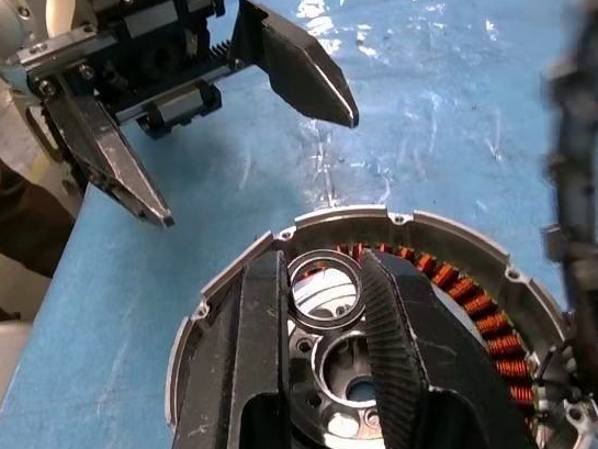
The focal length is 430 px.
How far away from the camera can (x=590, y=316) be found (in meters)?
0.084

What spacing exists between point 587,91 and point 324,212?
0.252 ft

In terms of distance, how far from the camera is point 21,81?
0.465 ft

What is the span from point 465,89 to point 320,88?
128mm

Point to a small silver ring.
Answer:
[323,293]

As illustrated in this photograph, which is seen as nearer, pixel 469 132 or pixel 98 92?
pixel 98 92

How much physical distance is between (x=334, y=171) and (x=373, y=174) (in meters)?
0.019

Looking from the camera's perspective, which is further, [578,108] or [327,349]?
[327,349]

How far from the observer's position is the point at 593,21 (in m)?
0.068

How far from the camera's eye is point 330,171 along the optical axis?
21.0 cm

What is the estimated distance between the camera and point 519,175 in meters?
0.190

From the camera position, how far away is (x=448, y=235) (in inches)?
5.00

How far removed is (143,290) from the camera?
181 mm

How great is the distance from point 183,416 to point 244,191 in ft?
0.526

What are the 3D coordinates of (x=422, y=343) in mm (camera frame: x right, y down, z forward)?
(19, 18, 67)

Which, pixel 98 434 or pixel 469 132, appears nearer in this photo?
pixel 98 434

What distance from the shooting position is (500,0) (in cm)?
30.8

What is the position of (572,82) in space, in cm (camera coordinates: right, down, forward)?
(4.6, -2.4, 7.5)
